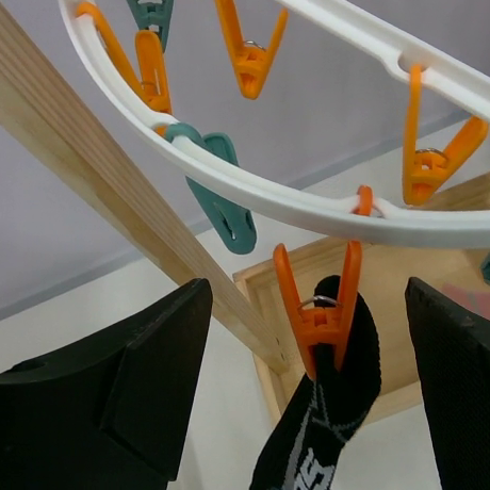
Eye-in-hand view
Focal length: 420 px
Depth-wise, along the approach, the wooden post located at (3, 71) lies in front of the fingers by 6 cm.
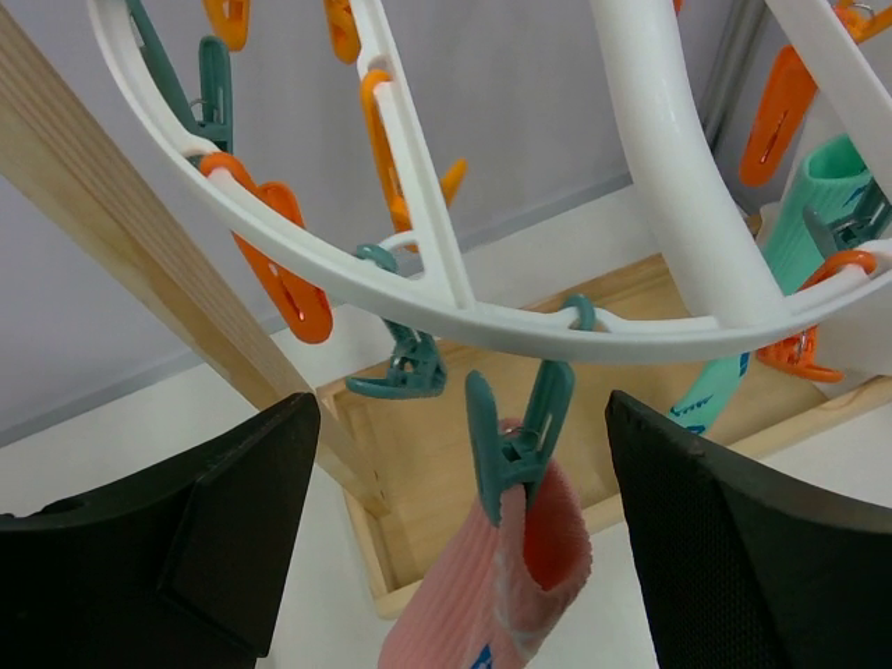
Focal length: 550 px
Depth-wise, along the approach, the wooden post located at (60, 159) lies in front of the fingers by 6 cm.
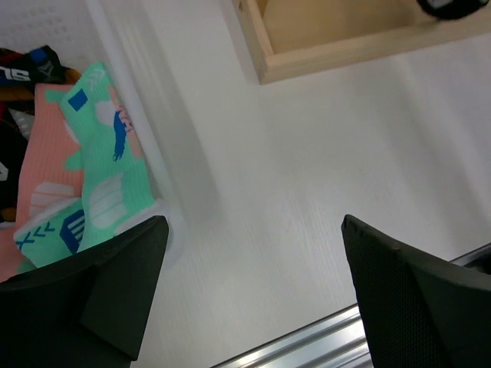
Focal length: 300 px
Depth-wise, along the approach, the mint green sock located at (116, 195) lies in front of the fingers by 8 cm.
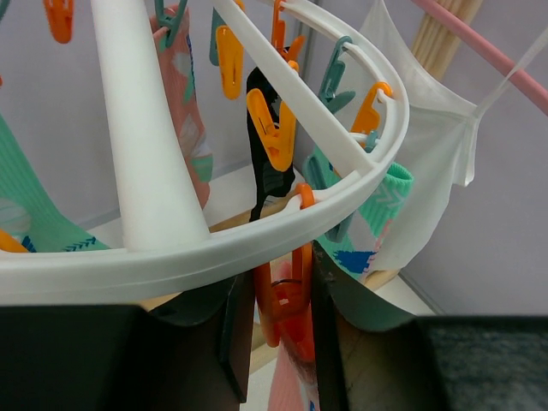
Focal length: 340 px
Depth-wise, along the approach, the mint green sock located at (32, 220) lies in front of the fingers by 13 cm.
